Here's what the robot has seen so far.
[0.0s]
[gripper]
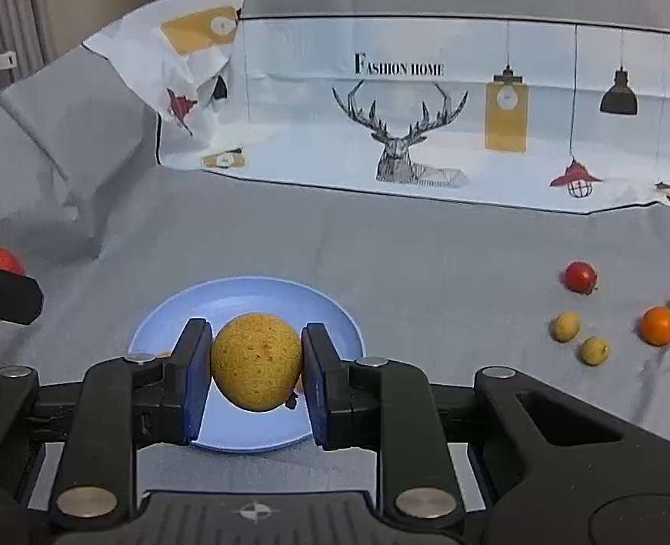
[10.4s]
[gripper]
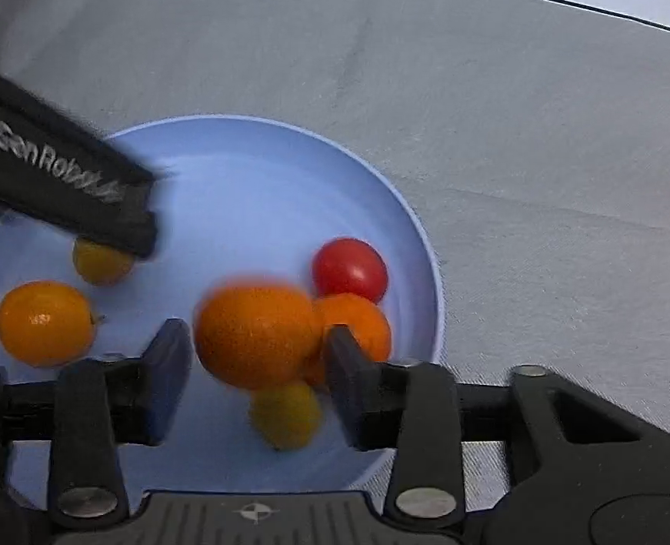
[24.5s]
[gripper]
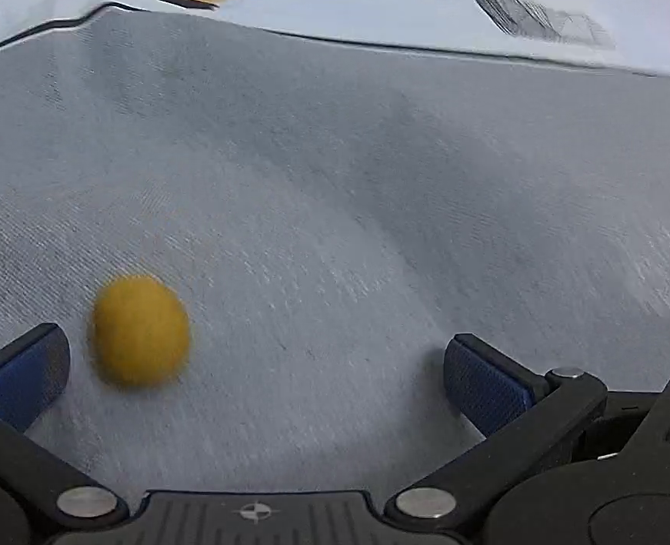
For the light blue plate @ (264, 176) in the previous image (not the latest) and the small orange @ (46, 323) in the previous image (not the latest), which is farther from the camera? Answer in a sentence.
The farther one is the light blue plate.
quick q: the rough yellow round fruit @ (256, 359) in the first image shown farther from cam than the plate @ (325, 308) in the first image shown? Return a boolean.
False
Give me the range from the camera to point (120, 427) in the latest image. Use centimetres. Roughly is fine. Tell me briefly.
Maybe 12 centimetres.
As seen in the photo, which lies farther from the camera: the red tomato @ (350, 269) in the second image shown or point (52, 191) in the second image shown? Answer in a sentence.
The red tomato @ (350, 269) in the second image shown sits farther back.
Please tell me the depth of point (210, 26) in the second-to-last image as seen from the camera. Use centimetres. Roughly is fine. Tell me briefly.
35 centimetres or so.
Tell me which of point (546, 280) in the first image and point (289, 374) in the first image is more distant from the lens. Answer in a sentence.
Point (546, 280) in the first image is the farther one.
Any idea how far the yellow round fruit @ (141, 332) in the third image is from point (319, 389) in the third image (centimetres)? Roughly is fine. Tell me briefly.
Roughly 4 centimetres.
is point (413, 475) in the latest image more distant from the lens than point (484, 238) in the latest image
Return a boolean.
False
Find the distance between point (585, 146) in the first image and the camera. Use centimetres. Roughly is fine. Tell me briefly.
About 74 centimetres from the camera.
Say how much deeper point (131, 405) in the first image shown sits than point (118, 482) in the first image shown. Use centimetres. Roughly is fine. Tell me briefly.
Around 2 centimetres, I think.
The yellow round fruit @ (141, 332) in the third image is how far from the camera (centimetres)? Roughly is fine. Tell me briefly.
Looks like 13 centimetres.
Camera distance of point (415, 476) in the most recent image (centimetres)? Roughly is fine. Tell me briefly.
Estimated at 12 centimetres.
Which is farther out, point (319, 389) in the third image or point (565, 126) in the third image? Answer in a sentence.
Point (565, 126) in the third image sits farther back.
